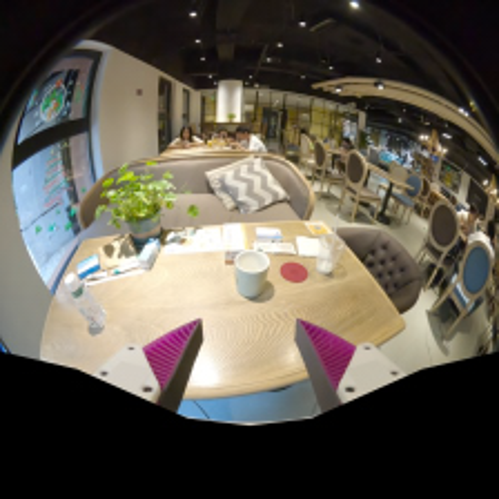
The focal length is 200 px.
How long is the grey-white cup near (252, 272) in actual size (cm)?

12.8 centimeters.

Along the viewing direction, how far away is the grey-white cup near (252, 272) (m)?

0.444 meters.

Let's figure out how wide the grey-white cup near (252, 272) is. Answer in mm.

75 millimeters.

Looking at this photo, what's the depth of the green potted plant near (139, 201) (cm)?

53.8 centimeters.

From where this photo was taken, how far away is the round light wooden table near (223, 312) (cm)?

46.1 centimeters.

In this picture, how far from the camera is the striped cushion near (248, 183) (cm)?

135.8 centimeters.

